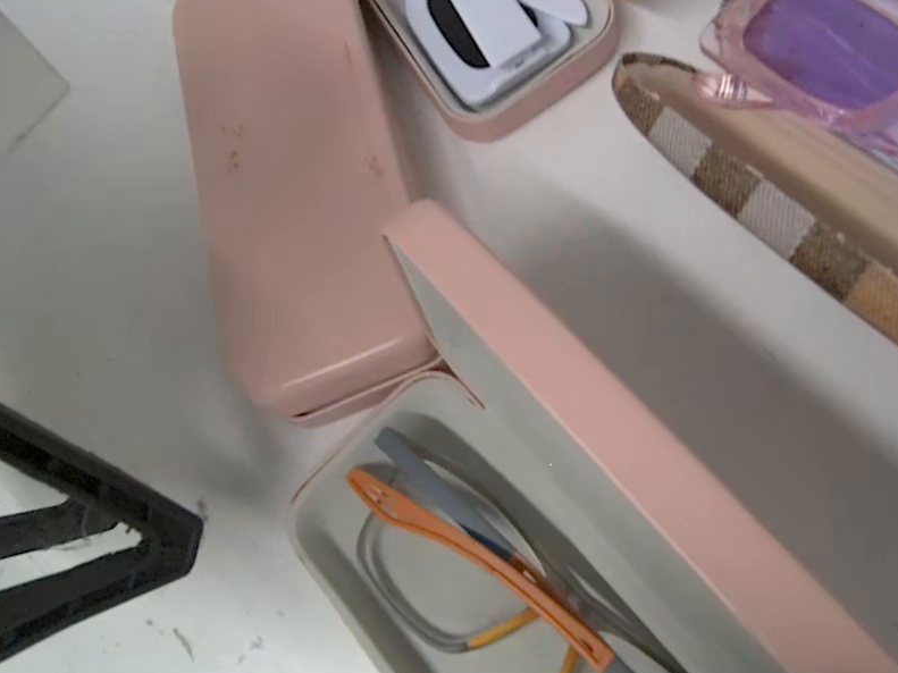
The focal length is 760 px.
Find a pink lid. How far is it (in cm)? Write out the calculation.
Position in the image: (291, 127)
Opposite edges: (199, 198), (400, 163)
Span in pixels = √((400 - 199)² + (198 - 163)²) = 204 px
Real span ≈ 6.9 cm
Depth = focal length · real span / span in pixels = 760 · 6.9 / 204 = 25.7 cm
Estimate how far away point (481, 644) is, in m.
0.218
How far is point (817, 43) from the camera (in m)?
0.224
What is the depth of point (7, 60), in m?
0.154
